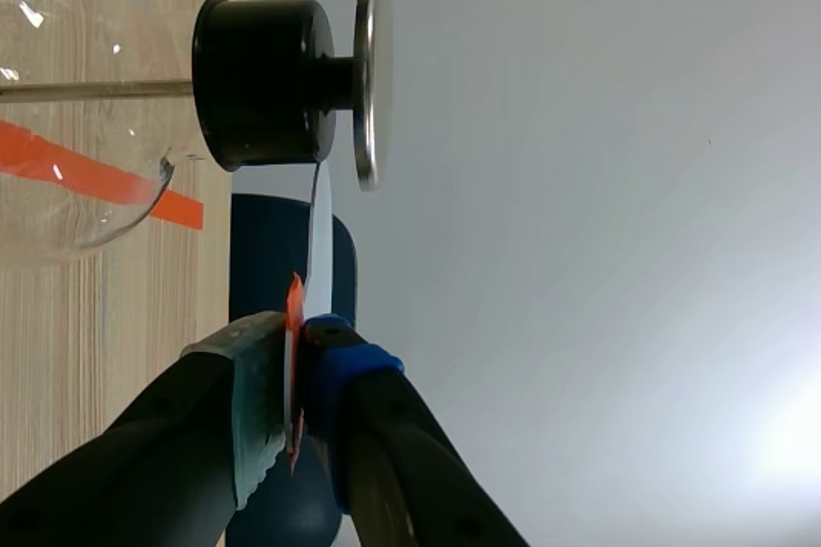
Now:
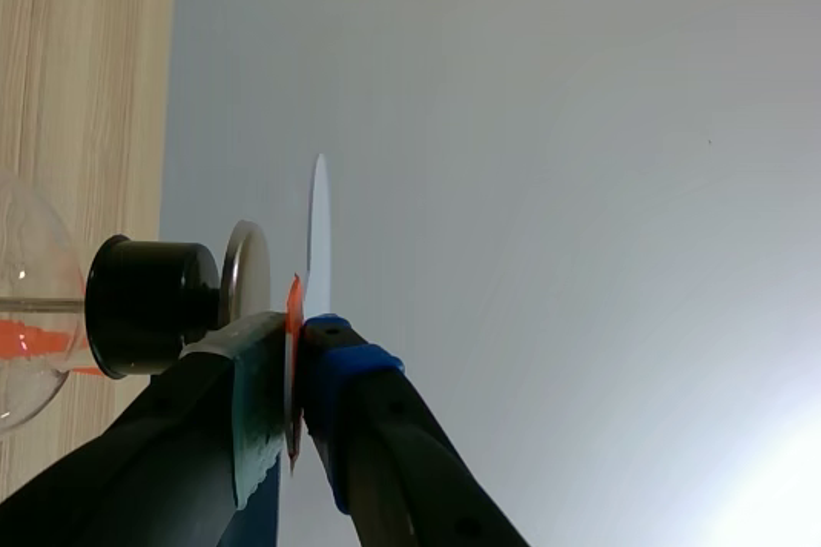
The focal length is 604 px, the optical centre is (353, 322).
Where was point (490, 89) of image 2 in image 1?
out of view
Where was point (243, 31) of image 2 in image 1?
out of view
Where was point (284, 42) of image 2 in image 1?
out of view
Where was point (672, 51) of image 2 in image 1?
out of view
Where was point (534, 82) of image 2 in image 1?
out of view
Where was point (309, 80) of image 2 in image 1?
out of view
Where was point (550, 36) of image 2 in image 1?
out of view
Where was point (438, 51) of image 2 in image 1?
out of view
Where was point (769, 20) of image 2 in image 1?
out of view
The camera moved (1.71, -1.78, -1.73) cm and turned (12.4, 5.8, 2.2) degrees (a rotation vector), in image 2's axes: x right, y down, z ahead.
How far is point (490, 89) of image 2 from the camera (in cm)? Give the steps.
In image 1: out of view, so can't triangulate
Depth ≈ 62.2 cm
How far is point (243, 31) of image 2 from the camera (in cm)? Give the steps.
In image 1: out of view, so can't triangulate
Depth ≈ 60.4 cm
